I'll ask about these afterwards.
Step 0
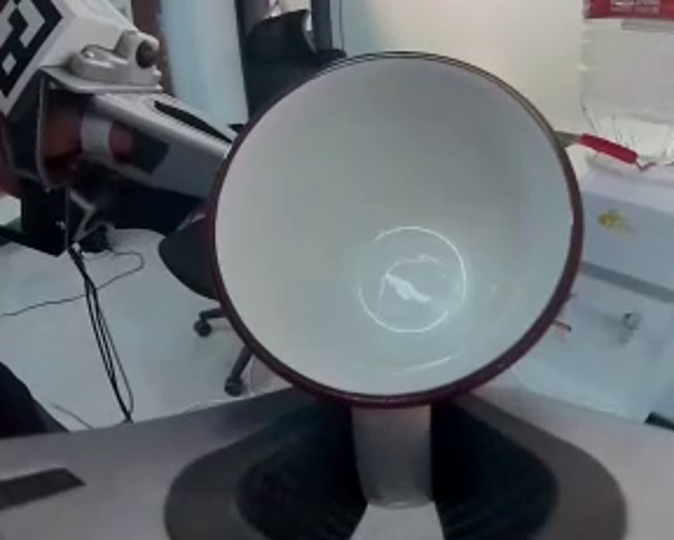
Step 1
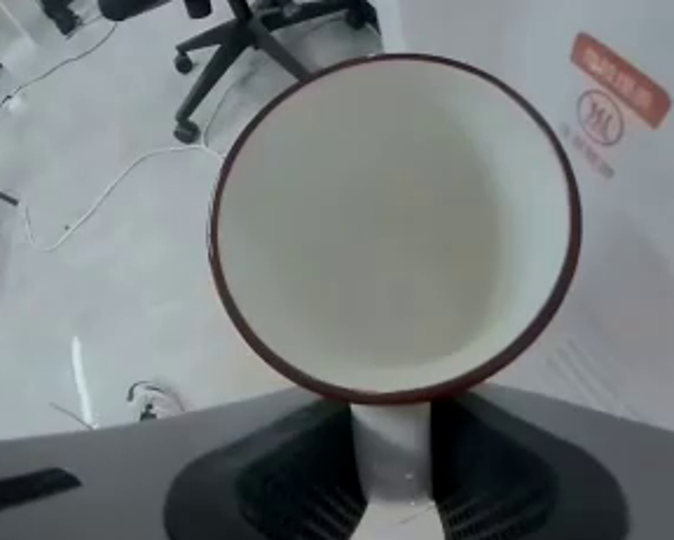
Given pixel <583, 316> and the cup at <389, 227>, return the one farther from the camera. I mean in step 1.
Pixel <583, 316>
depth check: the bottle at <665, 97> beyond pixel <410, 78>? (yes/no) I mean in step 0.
Yes
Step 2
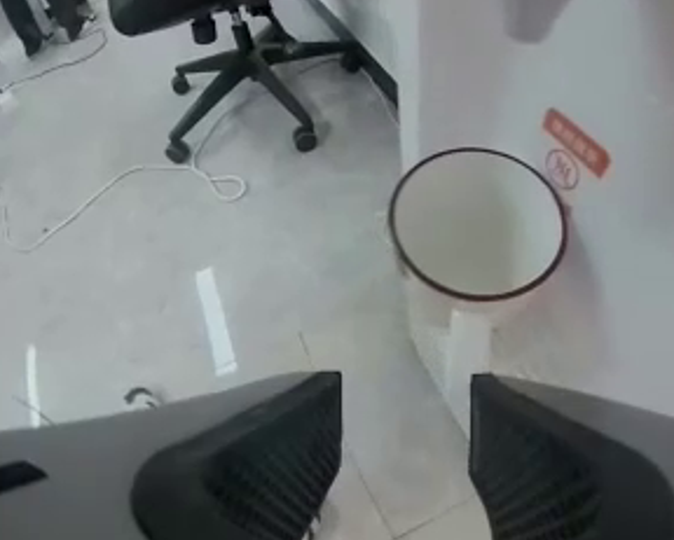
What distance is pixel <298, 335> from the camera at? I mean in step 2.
0.742 meters
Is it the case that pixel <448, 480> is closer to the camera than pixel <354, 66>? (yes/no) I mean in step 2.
Yes
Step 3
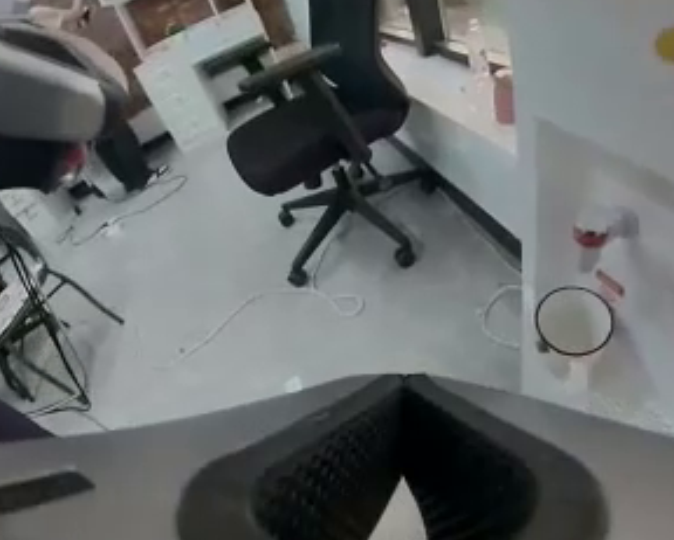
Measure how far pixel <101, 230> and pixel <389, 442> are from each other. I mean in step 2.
0.949 meters
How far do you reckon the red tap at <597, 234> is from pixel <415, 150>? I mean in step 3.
1.290 meters
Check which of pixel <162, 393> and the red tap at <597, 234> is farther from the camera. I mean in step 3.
Pixel <162, 393>
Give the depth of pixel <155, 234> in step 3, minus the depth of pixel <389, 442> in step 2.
1.423 meters
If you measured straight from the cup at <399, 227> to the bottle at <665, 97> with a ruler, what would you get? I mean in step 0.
0.463 meters
